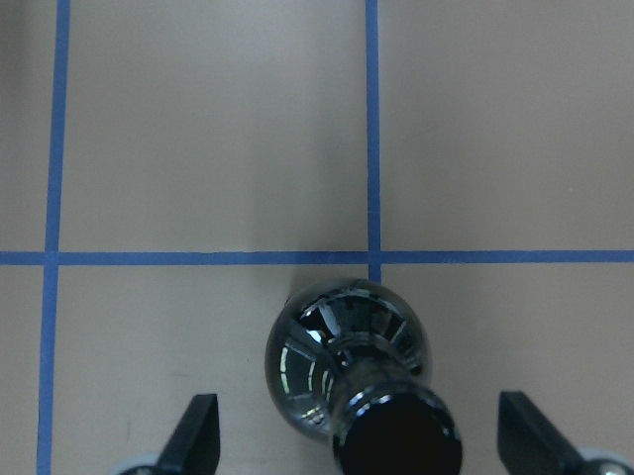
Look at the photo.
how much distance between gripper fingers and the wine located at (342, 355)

Roughly 18 mm.

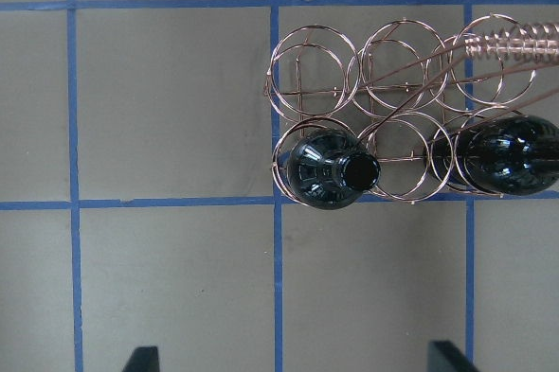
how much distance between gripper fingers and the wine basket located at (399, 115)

Roughly 433 mm.

